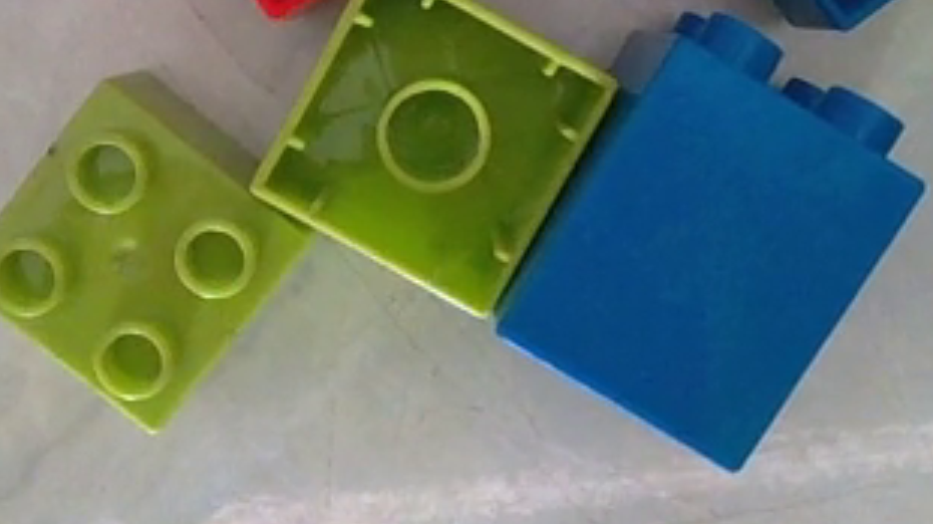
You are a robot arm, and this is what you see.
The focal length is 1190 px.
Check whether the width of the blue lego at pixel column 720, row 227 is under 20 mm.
No.
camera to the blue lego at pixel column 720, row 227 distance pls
127 mm.
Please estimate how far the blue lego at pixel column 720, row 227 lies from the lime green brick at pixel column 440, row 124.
34 mm.
